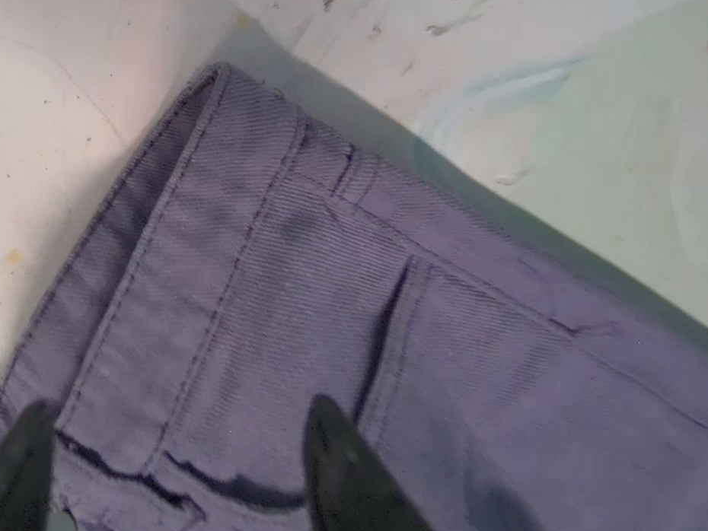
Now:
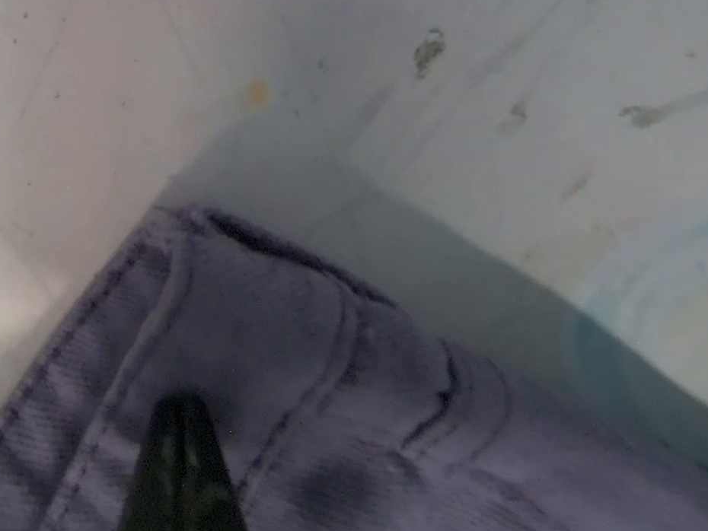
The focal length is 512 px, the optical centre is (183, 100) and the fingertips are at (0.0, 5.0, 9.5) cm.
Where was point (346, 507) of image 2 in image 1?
[305, 232]
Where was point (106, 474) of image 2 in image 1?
[169, 229]
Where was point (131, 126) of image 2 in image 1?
[171, 40]
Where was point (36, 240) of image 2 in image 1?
[115, 109]
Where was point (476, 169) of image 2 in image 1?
[357, 59]
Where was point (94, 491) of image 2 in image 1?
[162, 240]
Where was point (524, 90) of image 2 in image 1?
[378, 17]
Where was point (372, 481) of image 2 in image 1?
[316, 218]
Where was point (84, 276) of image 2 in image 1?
[145, 129]
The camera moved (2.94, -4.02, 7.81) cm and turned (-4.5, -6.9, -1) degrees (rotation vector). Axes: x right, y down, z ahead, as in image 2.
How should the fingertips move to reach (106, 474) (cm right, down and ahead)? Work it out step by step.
Same point in image 1: (169, 229)
Lens distortion: small
Corrected for the turn = (169, 229) rotated by (4.5, 6.9, 1) degrees = (229, 188)
Shift in y = 188 - 474 = -286 px
Pixels from centre = 188 - 100 = 88 px
Depth = (focal length * move down - pixels from centre * move ahead) / shift = (512 * (-4.02) - 88 * 7.81) / (-286) = (-2058.24 - 687.28) / (-286) = -2745.52 / (-286) = 9.6 cm
Right of the camera ≈ -1.5 cm
Down from the camera ≈ 6.6 cm
Offset = (right, down, depth) - fingertips = (-1.5, 6.6, 9.6) - (0.0, 5.0, 9.5) = (-1.5, 1.6, 0.1) cm
Is that point where the fingertips would close? maybe
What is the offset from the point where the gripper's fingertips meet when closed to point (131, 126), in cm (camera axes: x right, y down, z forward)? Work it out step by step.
Same point in image 1: (171, 40)
Lens distortion: small
Corrected for the turn = (171, 40) rotated by (4.5, 6.9, 1) degrees = (235, -1)
Shift in y = -1 - 126 = -127 px
Pixels from centre = -1 - 100 = -101 px
Depth = (focal length * move down - pixels from centre * move ahead) / shift = (512 * (-4.02) - (-101) * 7.81) / (-127) = (-2058.24 - (-788.81)) / (-127) = -1269.43 / (-127) = 10.0 cm
Right of the camera = (x - centre x) * depth / focal length = (131 - 183) * 10.0 / 512 = -1.0 cm
Down from the camera = (y - centre y) * depth / focal length = (126 - 100) * 10.0 / 512 = 0.5 cm
Offset = (right, down, depth) - fingertips = (-1.0, 0.5, 10.0) - (0.0, 5.0, 9.5) = (-1.0, -4.5, 0.5) cm
Is that point where the fingertips would close? no
